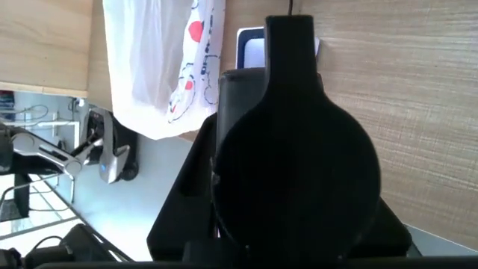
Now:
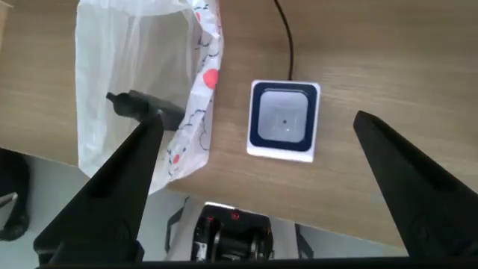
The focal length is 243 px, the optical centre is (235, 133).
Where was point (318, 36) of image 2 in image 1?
out of view
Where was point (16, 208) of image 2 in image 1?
[129, 157]
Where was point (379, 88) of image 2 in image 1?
[388, 22]
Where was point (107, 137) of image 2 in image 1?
[135, 92]
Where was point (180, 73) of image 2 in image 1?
hidden
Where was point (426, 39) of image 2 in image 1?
out of view
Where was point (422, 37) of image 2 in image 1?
out of view
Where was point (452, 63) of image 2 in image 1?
out of view
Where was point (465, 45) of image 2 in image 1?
out of view
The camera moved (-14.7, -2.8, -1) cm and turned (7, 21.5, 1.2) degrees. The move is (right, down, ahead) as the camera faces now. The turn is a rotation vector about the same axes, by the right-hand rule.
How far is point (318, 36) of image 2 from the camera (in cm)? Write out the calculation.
Match in image 1: out of view, so can't triangulate
Depth by eye ≈ 37.7 cm
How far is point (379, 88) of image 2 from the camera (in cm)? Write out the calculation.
Match in image 1: (388, 22)
Lens distortion: small
With the camera's turn undone = (388, 22) rotated by (-7, -21.5, -1.2) degrees = (276, 67)
Shift in x = 276 - 379 = -103 px
Pixels from centre = 276 - 235 = 41 px
Depth = (focal length * move right - pixels from centre * move ahead) / shift = (243 * (-14.7) - 41 * (-1)) / (-103) = (-3572.1 - (-41)) / (-103) = -3531.1 / (-103) = 34.3 cm
